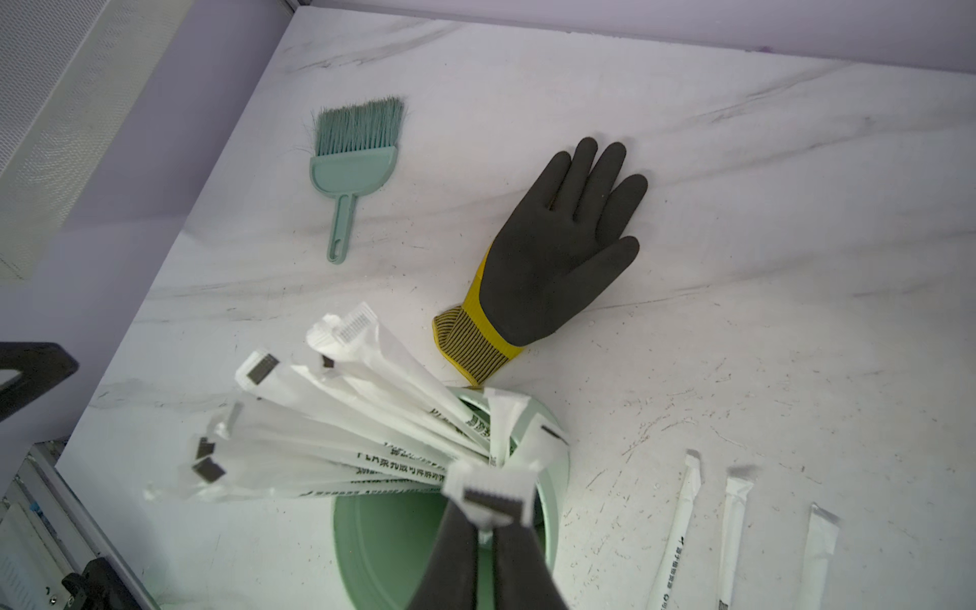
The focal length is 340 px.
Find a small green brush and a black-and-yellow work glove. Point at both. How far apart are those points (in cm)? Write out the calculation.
Small green brush: pixel (357, 132), depth: about 42.0 cm
Black-and-yellow work glove: pixel (557, 255), depth: about 30.3 cm
Gap across the image: about 26.8 cm
Depth gap = 42.0 - 30.3 = 11.7 cm
Straight-line distance = sqrt(gap across the image^2 + depth gap^2) = sqrt(26.8^2 + 11.7^2) = 29.2 cm
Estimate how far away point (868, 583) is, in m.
0.217
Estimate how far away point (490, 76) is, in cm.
39.1
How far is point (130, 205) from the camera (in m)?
0.451
